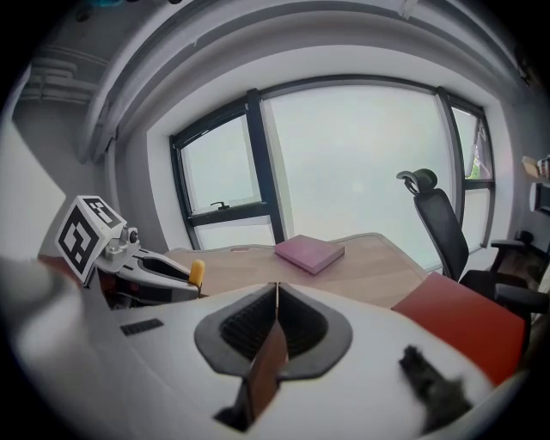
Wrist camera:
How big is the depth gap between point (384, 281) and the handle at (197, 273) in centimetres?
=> That's about 10.2 centimeters.
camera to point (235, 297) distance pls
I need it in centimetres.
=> Roughly 7.6 centimeters.
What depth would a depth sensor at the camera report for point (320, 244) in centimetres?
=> 47.2 centimeters, roughly.
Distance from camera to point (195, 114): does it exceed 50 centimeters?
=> yes
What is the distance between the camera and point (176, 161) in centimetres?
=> The camera is 102.3 centimeters from point (176, 161).
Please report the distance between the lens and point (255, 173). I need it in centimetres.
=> Close to 95.1 centimeters.
